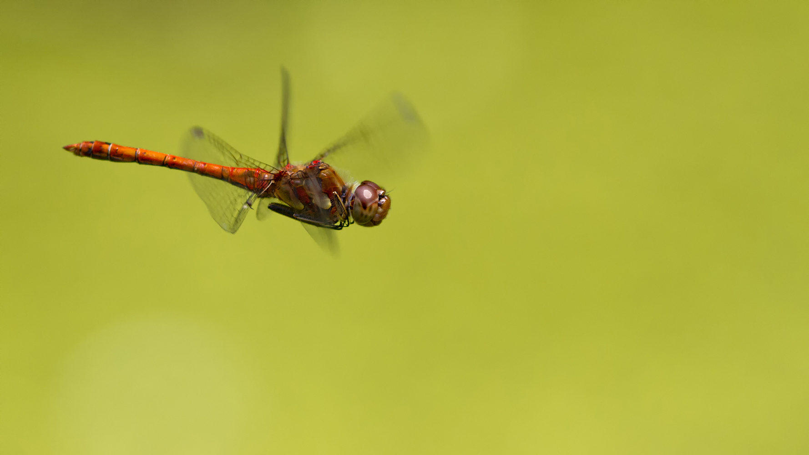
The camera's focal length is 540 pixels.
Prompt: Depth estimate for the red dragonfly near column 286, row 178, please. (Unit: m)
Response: 0.066 meters

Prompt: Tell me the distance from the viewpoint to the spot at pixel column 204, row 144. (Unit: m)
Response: 0.066 meters

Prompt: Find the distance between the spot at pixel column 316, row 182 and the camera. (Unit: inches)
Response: 2.5 inches

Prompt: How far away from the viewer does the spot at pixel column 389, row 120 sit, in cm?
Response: 5.8 centimeters

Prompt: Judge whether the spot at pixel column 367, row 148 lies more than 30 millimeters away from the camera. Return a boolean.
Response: true

